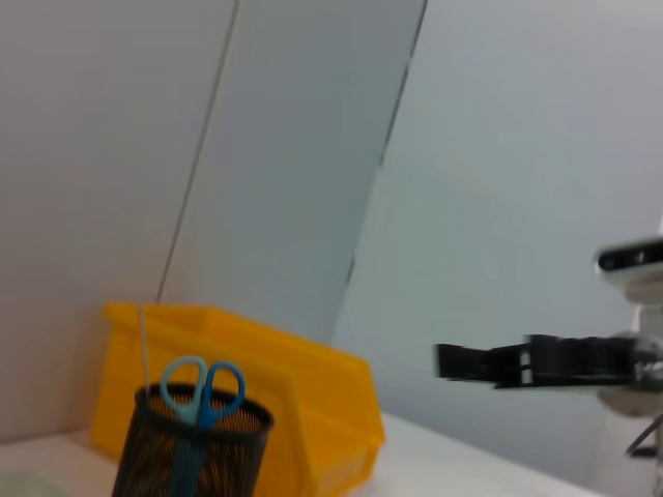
**What depth does the camera see the spot at (89, 413) at? I need it in mm. Tell me briefly.**
556 mm.

**What depth does the camera see the spot at (373, 367) at? I need it in mm. Tell me briefly.**
951 mm from the camera.

**How far would I have to move to get from the spot at (572, 207) to the spot at (347, 333) in a straight line? I need it in mm. Tell me briefly.**
Best guess: 369 mm.

**Guess how far the spot at (234, 358) is from the lens. I need it in mm. Tell me briefly.**
Estimated at 459 mm.

